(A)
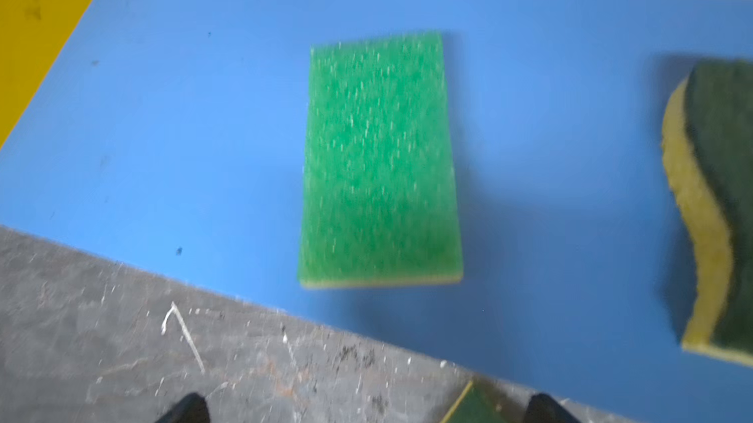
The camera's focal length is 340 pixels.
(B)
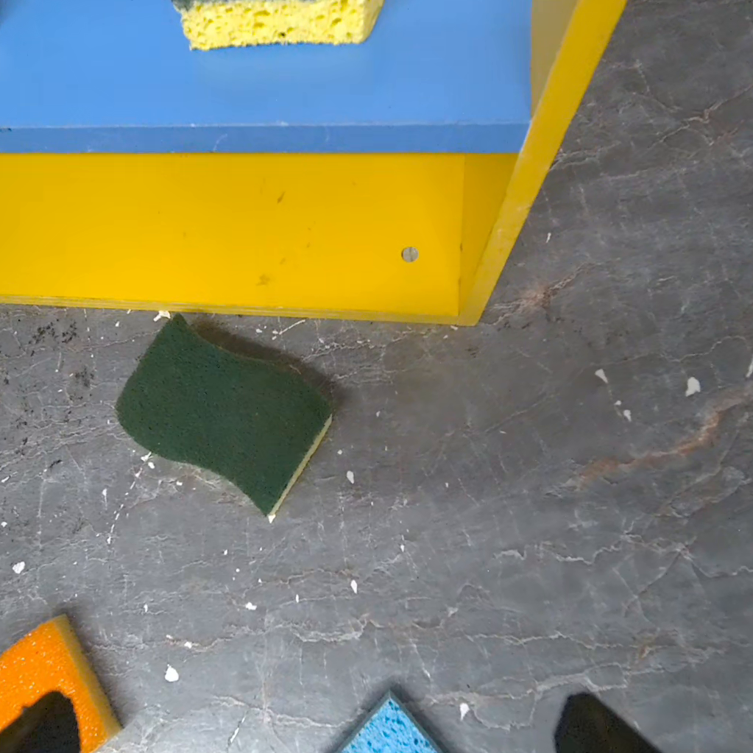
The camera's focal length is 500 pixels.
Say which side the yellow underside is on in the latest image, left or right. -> left
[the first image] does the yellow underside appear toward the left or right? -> right
